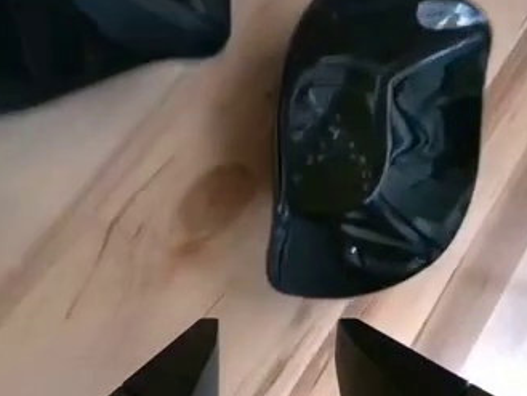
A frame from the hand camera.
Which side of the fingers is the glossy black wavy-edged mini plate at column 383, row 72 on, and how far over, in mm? 28 to the right
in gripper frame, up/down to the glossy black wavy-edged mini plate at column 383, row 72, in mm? 51 up
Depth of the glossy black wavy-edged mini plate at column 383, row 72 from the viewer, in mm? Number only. 136
